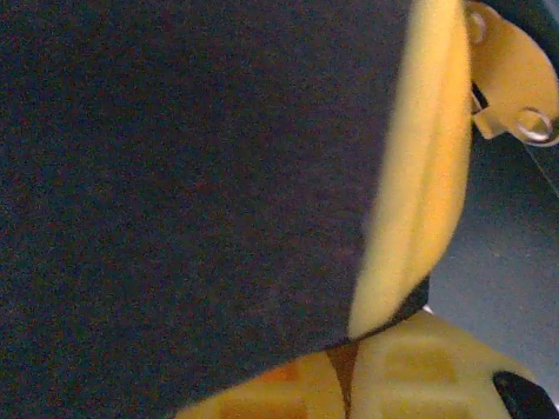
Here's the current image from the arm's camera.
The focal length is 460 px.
**Give the distance from the end effector fingertips to the small flat brownish metal key at pixel (513, 88).**
About 5.5 cm.

